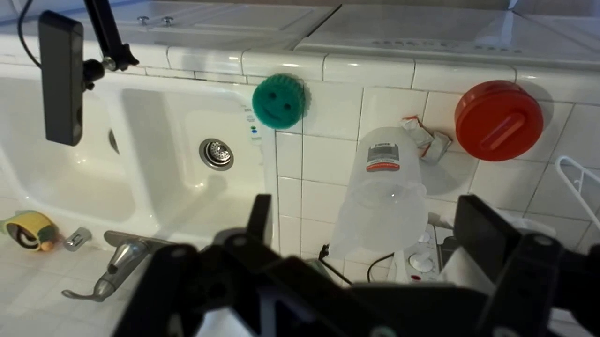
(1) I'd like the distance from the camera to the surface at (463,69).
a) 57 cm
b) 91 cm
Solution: a) 57 cm
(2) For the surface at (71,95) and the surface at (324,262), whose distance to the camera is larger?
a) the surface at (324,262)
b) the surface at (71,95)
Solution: a) the surface at (324,262)
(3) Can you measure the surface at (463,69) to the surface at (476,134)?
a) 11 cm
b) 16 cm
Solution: a) 11 cm
